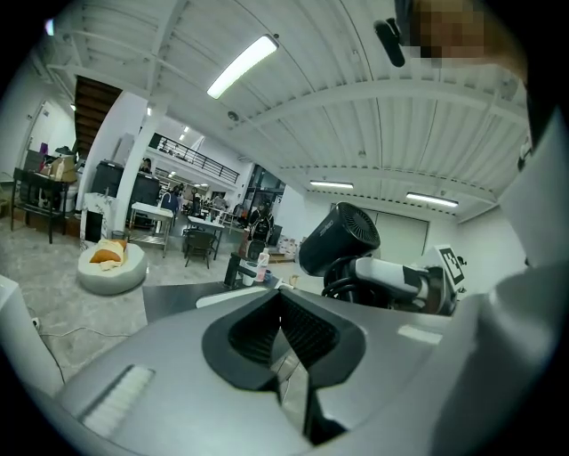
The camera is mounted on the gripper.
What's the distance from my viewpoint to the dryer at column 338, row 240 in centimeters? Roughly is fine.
Somewhere near 14 cm.

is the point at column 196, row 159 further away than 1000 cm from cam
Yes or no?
no

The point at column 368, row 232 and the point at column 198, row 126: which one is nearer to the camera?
Closer: the point at column 368, row 232

